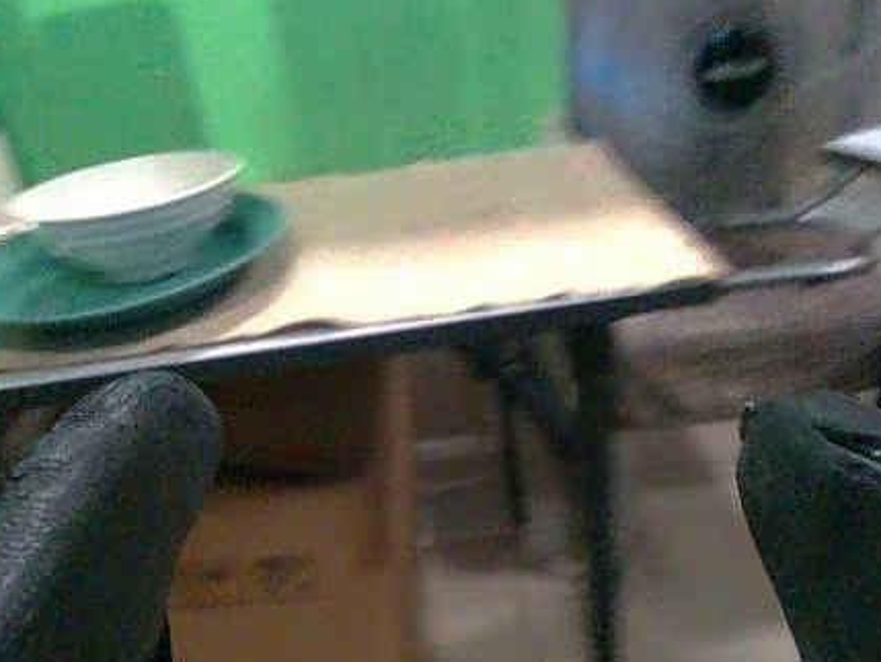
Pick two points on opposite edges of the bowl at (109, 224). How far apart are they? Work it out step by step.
Actual span ~ 12.2 cm
Edge pixels: (37, 240), (230, 200)
Span in pixels = sqrt((230 - 37)**2 + (240 - 200)**2) = 197 px
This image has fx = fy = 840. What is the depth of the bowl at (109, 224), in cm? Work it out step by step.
Distance = focal length * actual span / span in pixels = 840 * 12.2 / 197 = 52.0 cm
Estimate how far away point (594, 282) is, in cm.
47.6
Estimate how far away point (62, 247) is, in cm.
49.9
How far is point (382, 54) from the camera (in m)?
0.693
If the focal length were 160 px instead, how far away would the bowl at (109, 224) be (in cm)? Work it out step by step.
Distance = focal length * actual span / span in pixels = 160 * 12.2 / 197 = 9.9 cm
